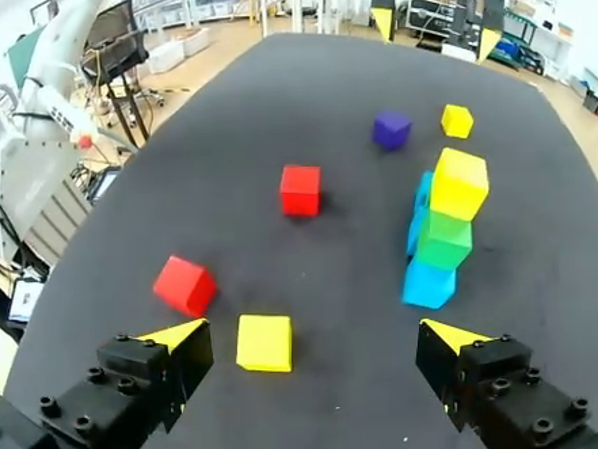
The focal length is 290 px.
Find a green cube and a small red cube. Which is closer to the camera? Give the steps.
Green cube: at (444, 247), depth: about 16.7 cm
Small red cube: at (299, 186), depth: about 22.9 cm
Compare the depths: 16.7 < 22.9
Closer: green cube
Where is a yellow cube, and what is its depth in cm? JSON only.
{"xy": [263, 335], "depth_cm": 15.4}
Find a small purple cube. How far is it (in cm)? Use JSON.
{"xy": [392, 125], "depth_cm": 28.7}
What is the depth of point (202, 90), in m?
0.396
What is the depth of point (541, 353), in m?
0.168
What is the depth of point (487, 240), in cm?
23.6
